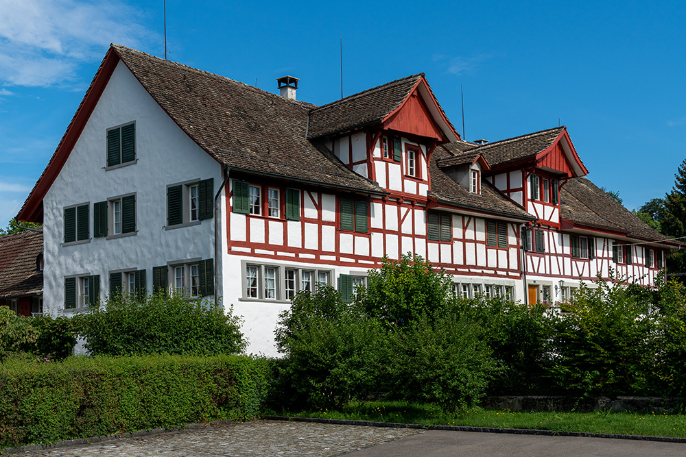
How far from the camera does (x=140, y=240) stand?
25.7 m

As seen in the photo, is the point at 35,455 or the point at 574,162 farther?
the point at 574,162

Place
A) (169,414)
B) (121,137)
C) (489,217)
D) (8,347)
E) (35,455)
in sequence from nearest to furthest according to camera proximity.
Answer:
(35,455) < (169,414) < (8,347) < (121,137) < (489,217)

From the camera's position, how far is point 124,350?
66.0 feet

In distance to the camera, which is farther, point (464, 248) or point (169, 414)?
point (464, 248)

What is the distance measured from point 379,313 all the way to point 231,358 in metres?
4.68

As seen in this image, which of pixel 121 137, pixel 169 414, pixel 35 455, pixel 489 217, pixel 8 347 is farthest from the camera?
pixel 489 217

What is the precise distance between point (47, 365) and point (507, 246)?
22.8 metres

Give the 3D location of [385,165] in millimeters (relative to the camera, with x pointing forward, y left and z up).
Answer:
(28734, -1545, 2274)

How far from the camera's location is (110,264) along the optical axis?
26.5m

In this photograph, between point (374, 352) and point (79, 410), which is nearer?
point (79, 410)

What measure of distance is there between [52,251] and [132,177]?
4.92 meters

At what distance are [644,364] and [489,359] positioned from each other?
10.4ft

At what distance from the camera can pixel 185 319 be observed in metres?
20.5

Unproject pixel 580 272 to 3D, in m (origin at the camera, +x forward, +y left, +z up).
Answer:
(38.56, -11.46, -2.12)

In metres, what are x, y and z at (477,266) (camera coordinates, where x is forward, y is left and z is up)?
(32.00, -5.41, -1.54)

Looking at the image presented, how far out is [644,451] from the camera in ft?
39.9

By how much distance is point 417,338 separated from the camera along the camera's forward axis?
17062 mm

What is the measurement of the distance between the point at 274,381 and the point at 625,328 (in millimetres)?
8138

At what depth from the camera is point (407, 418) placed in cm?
1680

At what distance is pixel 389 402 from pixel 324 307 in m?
3.04

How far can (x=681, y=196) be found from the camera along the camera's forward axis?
56656 mm

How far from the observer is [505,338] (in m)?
19.0
